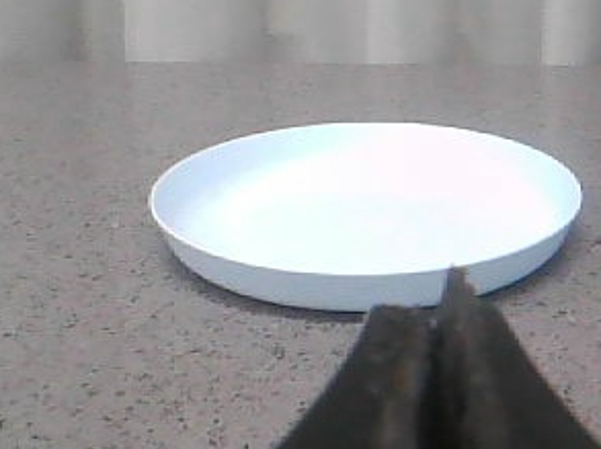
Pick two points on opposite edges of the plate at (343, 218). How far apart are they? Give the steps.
Physical size: about 17.3 cm
Edges: (154, 217), (573, 217)
Size in the image = 573 - 154 = 419 px
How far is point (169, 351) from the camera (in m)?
0.342
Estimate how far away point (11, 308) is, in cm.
37.2
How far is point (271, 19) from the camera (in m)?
0.757
